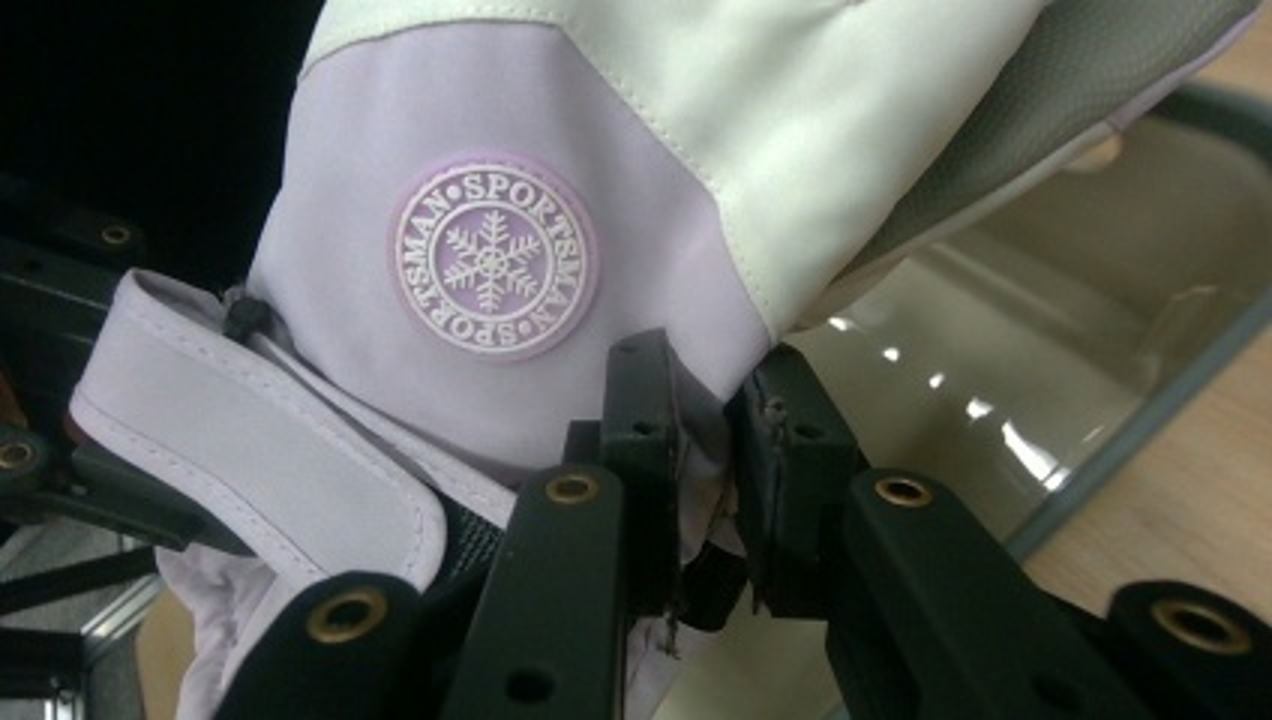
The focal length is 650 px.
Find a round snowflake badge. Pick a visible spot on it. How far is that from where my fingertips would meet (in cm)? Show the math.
Where the fingertips would meet: at (686, 409), depth ≈ 11.2 cm
Round snowflake badge: at (493, 244), depth ≈ 9.4 cm
Forward = object depth − fingertip depth = 9.4 − 11.2 = -1.8 cm
Right of the fingertips ≈ -2.9 cm
Down from the fingertips ≈ -2.5 cm
Straight-line distance = √(forward² + right² + down²) = √((-1.8)² + (-2.9)² + (-2.5)²) = 4.2 cm
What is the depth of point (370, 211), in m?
0.10
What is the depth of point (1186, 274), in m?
0.18
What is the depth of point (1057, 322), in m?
0.23
